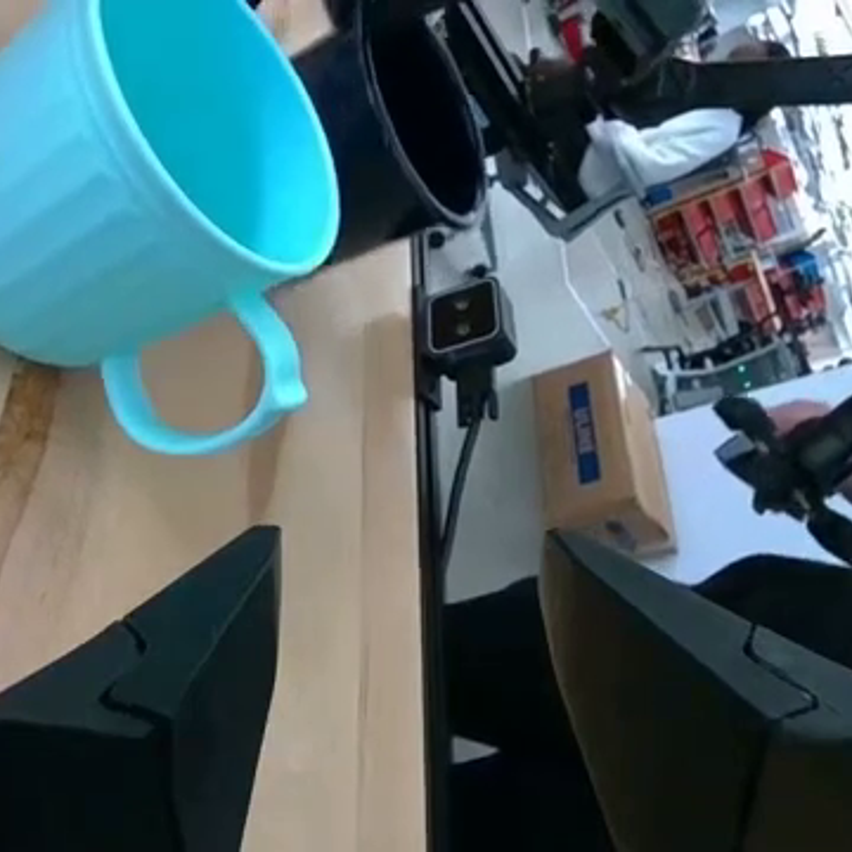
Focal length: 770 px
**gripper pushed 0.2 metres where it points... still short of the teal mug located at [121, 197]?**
No

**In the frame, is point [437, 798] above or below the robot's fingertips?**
Below

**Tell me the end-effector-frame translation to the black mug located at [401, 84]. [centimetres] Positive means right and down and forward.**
(0.8, -8.4, 25.5)

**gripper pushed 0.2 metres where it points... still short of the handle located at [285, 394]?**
No

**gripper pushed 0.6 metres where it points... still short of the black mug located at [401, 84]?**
No

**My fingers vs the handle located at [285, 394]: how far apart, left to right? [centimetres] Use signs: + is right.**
-2.8

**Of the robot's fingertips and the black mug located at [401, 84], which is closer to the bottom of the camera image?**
The robot's fingertips

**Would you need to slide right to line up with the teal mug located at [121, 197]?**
No

